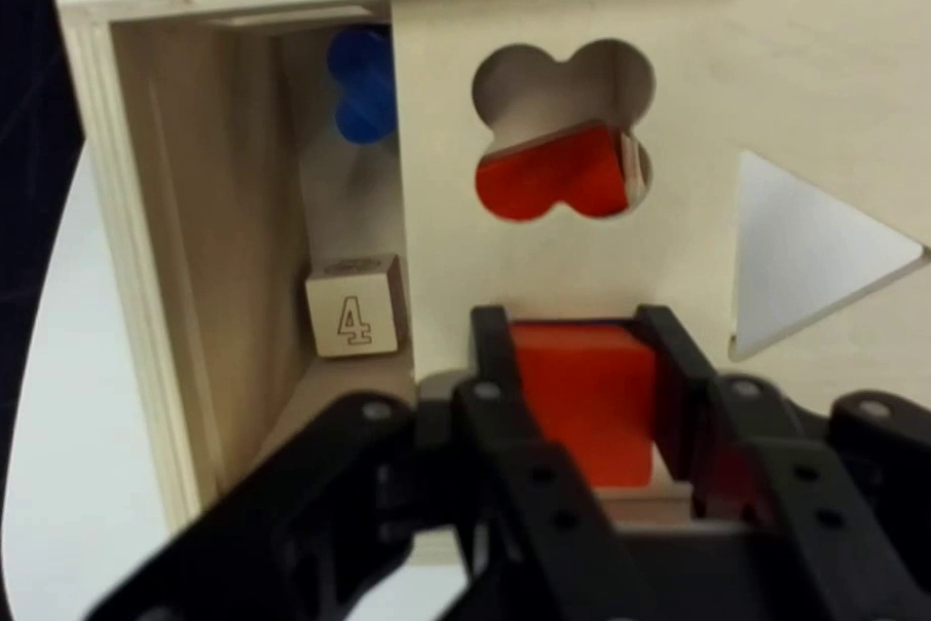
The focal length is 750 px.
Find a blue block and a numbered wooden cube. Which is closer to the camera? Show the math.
Blue block: at (365, 87), depth ≈ 23.9 cm
Numbered wooden cube: at (354, 316), depth ≈ 27.8 cm
Compare the depths: 23.9 < 27.8
Closer to the camera: blue block
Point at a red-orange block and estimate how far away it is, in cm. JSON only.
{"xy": [590, 405], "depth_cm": 15.5}
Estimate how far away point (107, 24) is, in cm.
15.2
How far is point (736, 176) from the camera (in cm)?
16.6
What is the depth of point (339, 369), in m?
0.28
